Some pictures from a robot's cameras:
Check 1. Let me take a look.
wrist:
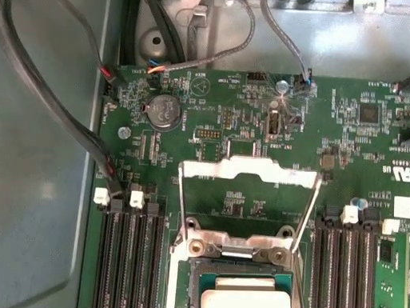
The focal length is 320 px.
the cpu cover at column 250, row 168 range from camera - 0.13 m
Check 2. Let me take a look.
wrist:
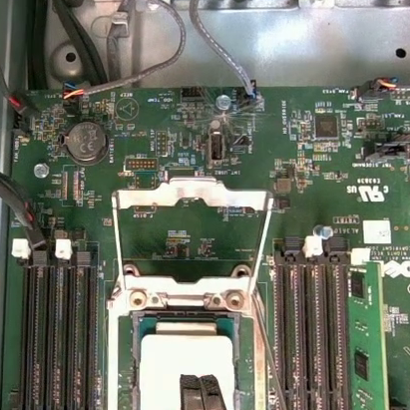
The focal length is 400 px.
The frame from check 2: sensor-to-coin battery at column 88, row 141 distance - 0.20 m
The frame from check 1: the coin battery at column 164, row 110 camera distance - 0.19 m
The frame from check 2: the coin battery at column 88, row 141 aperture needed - 0.02 m
